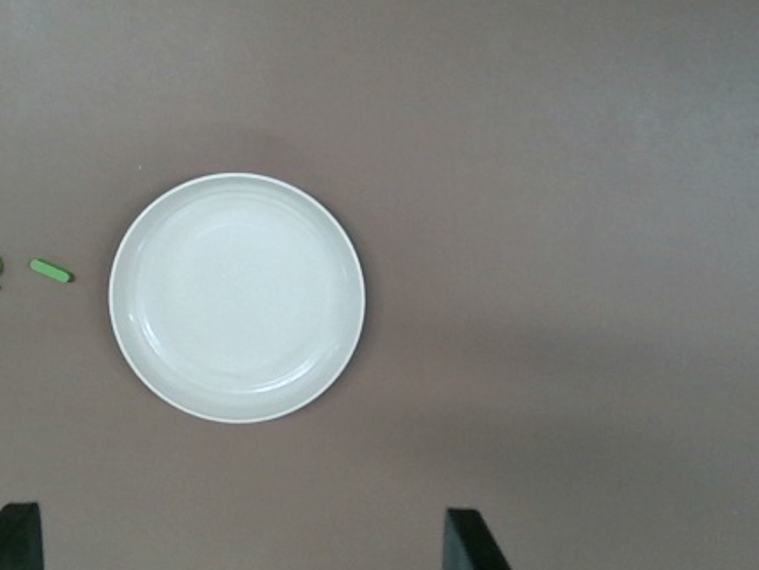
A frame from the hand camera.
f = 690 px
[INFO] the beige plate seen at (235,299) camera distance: 0.551 m
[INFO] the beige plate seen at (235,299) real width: 0.201 m
